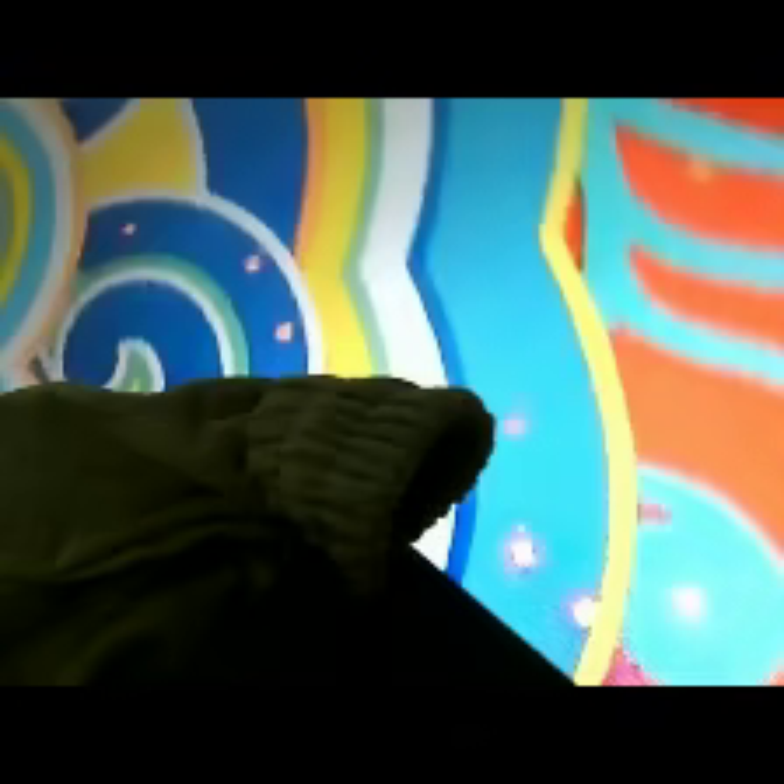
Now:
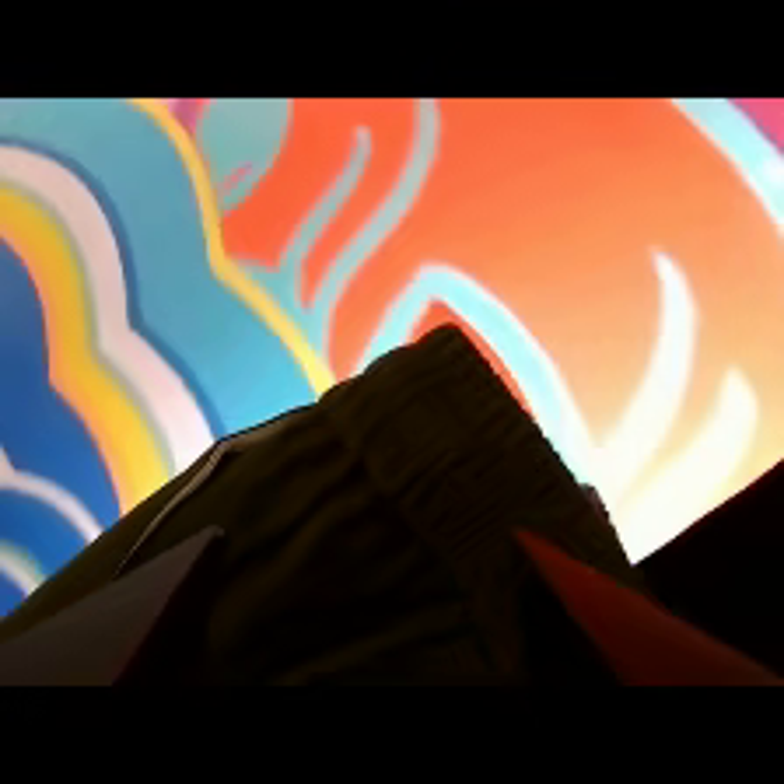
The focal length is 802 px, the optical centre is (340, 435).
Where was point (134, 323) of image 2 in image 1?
[412, 252]
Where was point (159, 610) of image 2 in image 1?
on the gripper
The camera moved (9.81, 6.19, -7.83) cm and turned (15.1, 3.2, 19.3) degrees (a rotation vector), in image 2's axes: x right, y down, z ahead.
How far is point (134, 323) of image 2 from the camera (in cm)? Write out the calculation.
In image 1: (412, 252)
Lens distortion: small
With the camera's turn undone = (412, 252) rotated by (-15.1, -3.2, -19.3) degrees = (338, 457)
Parallax in x = 338 - 134 = 204 px
Pixels from centre = 338 - 340 = -2 px
Depth = (focal length * move right - pixels from centre * move ahead) / parallax = (802 * 9.81 - (-2) * (-7.83)) / 204 = (7867.62 - 15.66) / 204 = 7851.96 / 204 = 38.5 cm
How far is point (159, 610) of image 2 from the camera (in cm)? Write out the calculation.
In image 1: it moves with the camera, so can't triangulate
Depth ~ 13.0 cm
